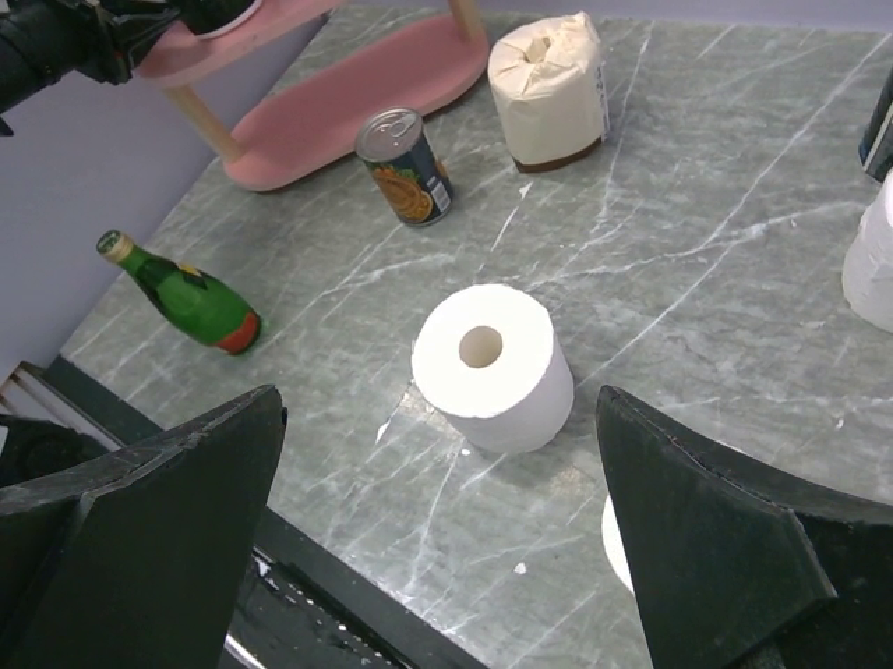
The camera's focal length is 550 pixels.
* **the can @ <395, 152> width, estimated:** 6 cm.
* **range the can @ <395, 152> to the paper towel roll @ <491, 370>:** 26 cm.
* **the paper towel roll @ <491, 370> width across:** 14 cm.
